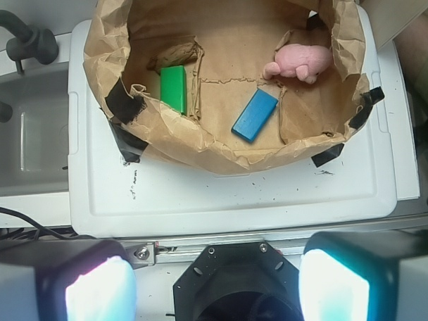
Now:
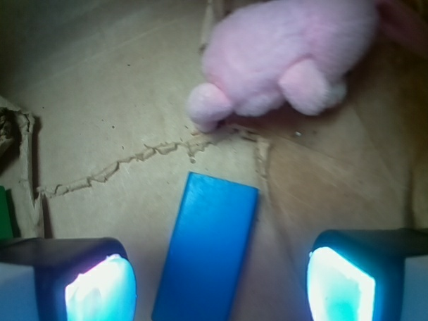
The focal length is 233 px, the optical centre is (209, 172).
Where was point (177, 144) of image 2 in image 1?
[254, 80]
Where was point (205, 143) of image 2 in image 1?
[264, 83]
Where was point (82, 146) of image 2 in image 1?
[219, 68]
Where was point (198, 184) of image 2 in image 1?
[259, 93]
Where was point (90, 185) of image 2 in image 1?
[218, 83]
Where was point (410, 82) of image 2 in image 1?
[338, 84]
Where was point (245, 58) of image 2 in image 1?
[289, 58]
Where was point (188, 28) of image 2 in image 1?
[271, 39]
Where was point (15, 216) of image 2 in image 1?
[185, 84]
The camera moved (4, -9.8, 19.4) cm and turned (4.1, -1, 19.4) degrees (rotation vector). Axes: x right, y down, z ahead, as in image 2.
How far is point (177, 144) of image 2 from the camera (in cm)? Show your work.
In image 1: (254, 80)
Lens distortion: small
Without the rotation = (254, 80) rotated by (-4.1, 1, -19.4) degrees = (227, 88)
Parallax in y = 88 - 144 = -56 px
Pixels from centre = 88 - 172 = -84 px
Depth = (focal length * move down - pixels from centre * move ahead) / parallax = (233 * (-9.8) - (-84) * 19.4) / (-56) = (-2283.4 - (-1629.6)) / (-56) = -653.8 / (-56) = 11.7 cm
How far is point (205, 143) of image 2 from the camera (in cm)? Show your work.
In image 1: (264, 83)
Lens distortion: small
Without the rotation = (264, 83) rotated by (-4.1, 1, -19.4) degrees = (237, 88)
Parallax in y = 88 - 143 = -55 px
Pixels from centre = 88 - 172 = -84 px
Depth = (focal length * move down - pixels from centre * move ahead) / parallax = (233 * (-9.8) - (-84) * 19.4) / (-55) = (-2283.4 - (-1629.6)) / (-55) = -653.8 / (-55) = 11.9 cm
